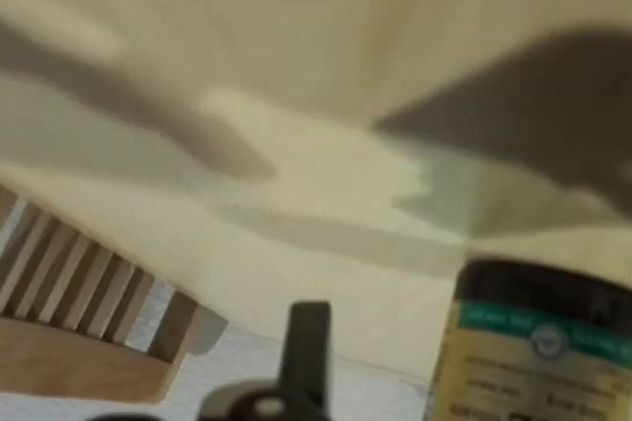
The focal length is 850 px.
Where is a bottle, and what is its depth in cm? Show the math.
Position in the image: (529, 399)
Endpoints: (432, 375), (630, 418)
Apparent span = √((630 - 432)² + (418 - 375)²) = 203 px
Real span ≈ 4.7 cm
Distance from the camera = focal length × real span / apparent span = 850 × 4.7 / 203 = 19.7 cm
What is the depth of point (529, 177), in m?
0.140
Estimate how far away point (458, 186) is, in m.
0.155
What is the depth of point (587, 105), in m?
0.107
